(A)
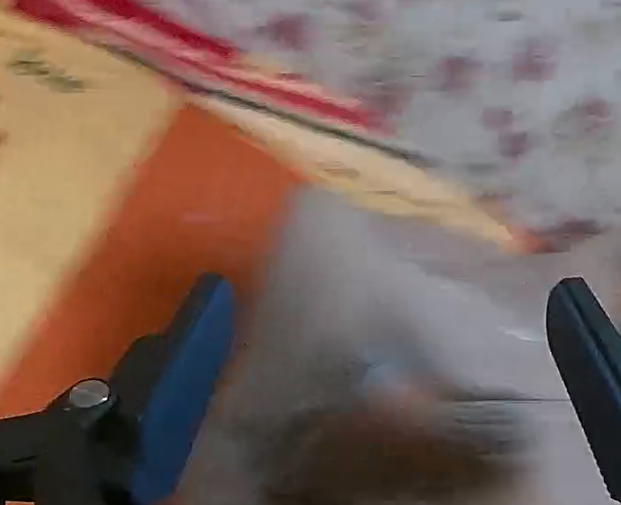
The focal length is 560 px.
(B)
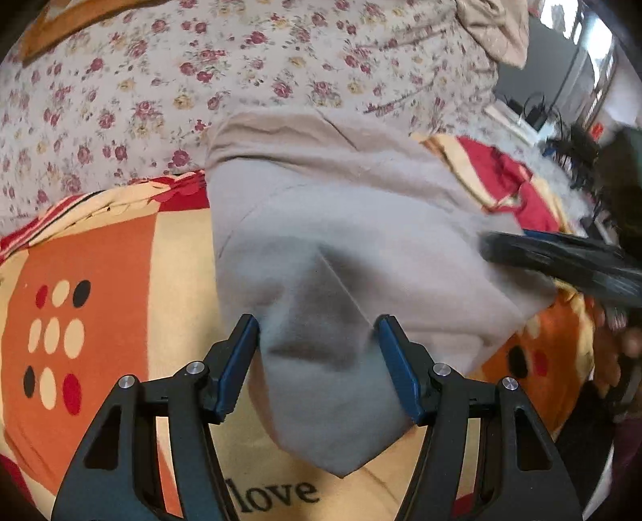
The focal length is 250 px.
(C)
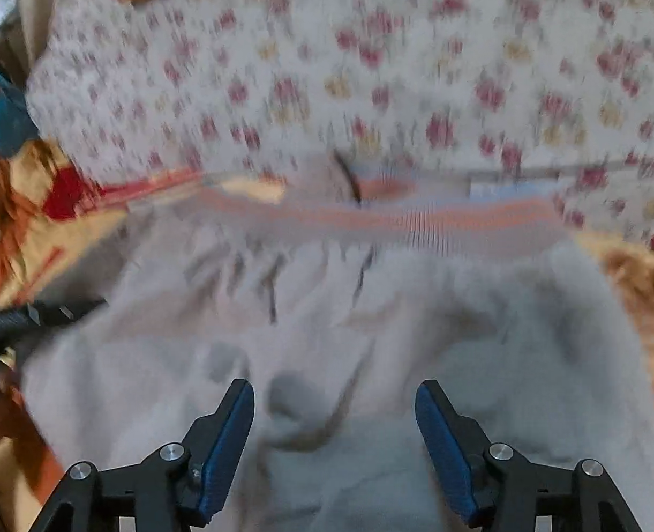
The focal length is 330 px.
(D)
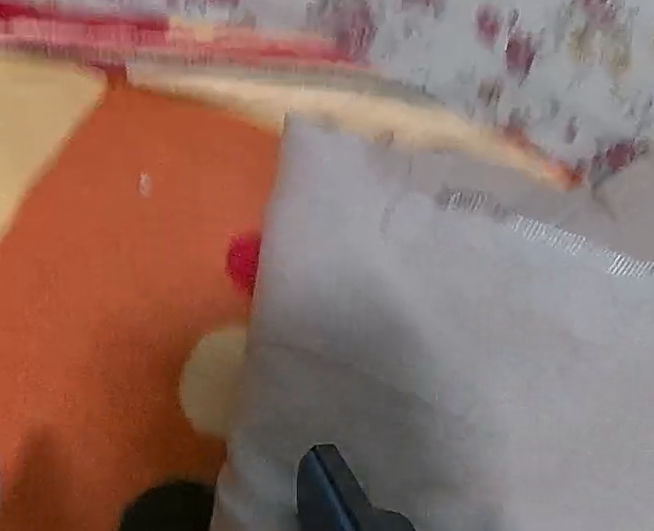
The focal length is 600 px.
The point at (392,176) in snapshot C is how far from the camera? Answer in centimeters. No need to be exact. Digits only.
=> 28
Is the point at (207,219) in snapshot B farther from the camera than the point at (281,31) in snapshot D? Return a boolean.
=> false
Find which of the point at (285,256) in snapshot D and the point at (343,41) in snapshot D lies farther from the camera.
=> point at (343,41) in snapshot D
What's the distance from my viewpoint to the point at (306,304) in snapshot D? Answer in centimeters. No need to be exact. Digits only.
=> 17
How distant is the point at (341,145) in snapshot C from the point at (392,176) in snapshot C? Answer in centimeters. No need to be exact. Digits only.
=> 6
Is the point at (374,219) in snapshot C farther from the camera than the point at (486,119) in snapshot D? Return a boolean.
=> false
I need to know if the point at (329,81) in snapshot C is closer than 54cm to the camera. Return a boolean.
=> true
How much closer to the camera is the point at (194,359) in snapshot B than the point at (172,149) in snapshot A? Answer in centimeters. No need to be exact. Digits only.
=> 15
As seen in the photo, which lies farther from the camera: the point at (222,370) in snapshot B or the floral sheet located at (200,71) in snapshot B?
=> floral sheet located at (200,71) in snapshot B
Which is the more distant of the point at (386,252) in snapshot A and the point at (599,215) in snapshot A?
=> point at (599,215) in snapshot A
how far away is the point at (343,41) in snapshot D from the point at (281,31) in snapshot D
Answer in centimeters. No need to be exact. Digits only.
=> 3
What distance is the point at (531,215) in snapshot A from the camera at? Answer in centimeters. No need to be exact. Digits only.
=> 39
